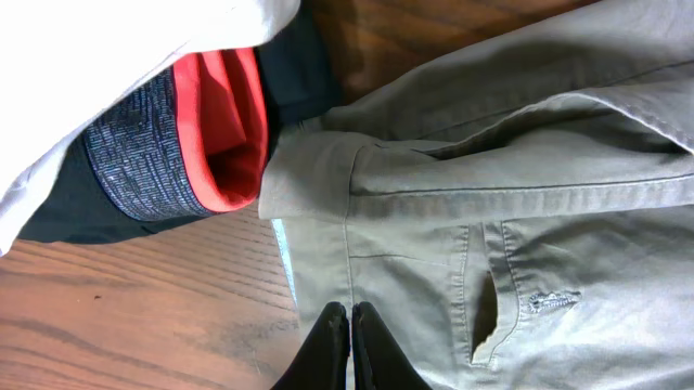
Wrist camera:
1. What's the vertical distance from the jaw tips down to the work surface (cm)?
About 13.5 centimeters
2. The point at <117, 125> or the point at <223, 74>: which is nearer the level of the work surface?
The point at <223, 74>
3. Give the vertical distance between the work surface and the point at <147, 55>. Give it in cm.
About 11.9 centimeters
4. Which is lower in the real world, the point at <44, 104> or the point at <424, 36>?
The point at <424, 36>
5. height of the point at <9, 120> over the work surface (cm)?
About 12.1 centimeters
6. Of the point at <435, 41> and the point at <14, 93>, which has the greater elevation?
The point at <14, 93>
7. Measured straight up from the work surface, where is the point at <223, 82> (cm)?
About 8.1 centimeters
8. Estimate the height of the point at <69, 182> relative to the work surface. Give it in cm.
About 10.1 centimeters
